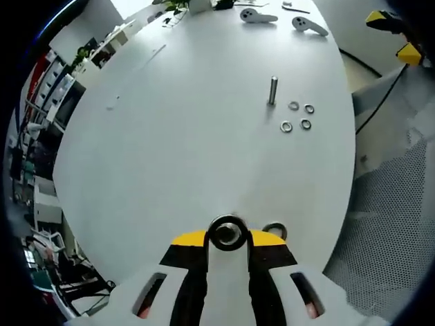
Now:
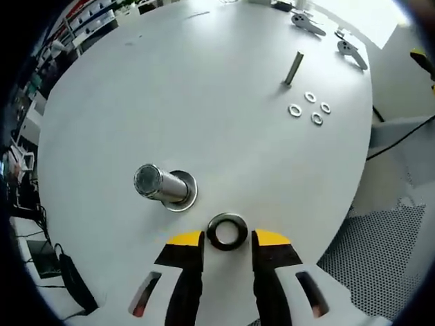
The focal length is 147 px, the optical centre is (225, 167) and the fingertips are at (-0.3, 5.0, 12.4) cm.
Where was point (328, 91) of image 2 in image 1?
[305, 86]
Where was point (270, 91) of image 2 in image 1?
[261, 118]
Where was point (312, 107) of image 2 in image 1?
[298, 114]
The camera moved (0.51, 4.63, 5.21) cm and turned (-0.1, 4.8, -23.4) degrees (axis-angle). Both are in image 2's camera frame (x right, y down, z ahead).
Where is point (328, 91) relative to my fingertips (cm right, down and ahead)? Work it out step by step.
Match in image 1: (305, 86)
Lens distortion: too large to triangulate
Estimated depth ≈ 17.6 cm
Right of the camera ≈ 17.4 cm
Down from the camera ≈ -12.8 cm
Offset = (right, down, depth) - fingertips = (17.4, -12.8, 17.6) - (-0.3, 5.0, 12.4) = (17.7, -17.8, 5.2) cm
Between the fingers? no
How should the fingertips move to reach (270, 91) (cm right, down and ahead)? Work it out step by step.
Match in image 1: (261, 118)
Lens distortion: too large to triangulate
Estimated depth ≈ 16.5 cm
Right of the camera ≈ 5.8 cm
Down from the camera ≈ -9.7 cm
Offset = (right, down, depth) - fingertips = (5.8, -9.7, 16.5) - (-0.3, 5.0, 12.4) = (6.1, -14.7, 4.1) cm
Between the fingers? no
